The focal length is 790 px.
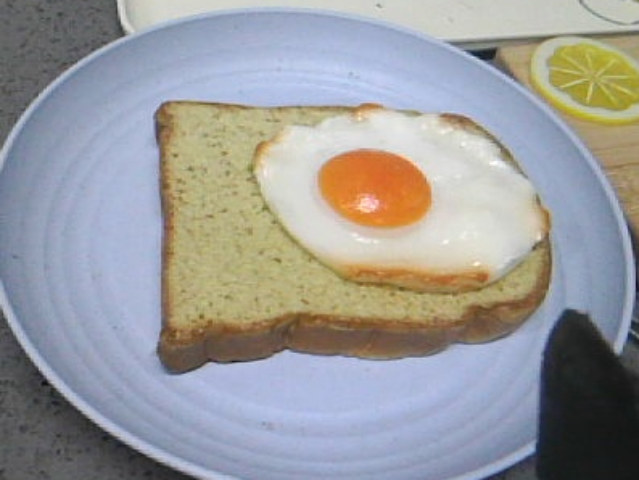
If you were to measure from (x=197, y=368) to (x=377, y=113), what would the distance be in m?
0.123

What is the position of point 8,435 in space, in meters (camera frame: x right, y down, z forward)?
(-0.095, 0.060, 0.240)

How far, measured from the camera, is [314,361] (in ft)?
0.872

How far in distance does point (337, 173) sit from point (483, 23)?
0.592 feet

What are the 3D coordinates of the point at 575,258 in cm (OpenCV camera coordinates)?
(9.3, 0.7, 29.5)

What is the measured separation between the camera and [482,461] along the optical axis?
8.99 inches

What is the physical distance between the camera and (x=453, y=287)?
263 millimetres

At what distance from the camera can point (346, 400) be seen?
10.18 inches

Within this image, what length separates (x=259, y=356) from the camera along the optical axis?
0.261m

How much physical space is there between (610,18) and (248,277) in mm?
279

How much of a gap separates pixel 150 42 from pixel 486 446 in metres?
0.207

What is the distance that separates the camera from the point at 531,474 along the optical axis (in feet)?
0.839

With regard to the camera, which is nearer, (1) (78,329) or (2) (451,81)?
(1) (78,329)

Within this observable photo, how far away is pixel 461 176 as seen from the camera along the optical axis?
0.953 feet

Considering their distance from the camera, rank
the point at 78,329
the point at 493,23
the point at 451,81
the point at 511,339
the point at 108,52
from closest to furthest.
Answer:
the point at 78,329
the point at 511,339
the point at 108,52
the point at 451,81
the point at 493,23

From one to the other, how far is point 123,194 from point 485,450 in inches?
6.38

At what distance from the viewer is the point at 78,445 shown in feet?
0.792

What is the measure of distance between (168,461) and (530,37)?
0.906 ft

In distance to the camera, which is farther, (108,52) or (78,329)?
(108,52)

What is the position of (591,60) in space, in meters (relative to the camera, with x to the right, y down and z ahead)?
(0.126, -0.083, 0.372)

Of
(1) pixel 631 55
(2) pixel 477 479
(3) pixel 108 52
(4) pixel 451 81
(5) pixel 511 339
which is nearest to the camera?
(2) pixel 477 479

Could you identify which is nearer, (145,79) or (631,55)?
(145,79)

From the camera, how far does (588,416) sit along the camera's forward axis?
9.5 cm
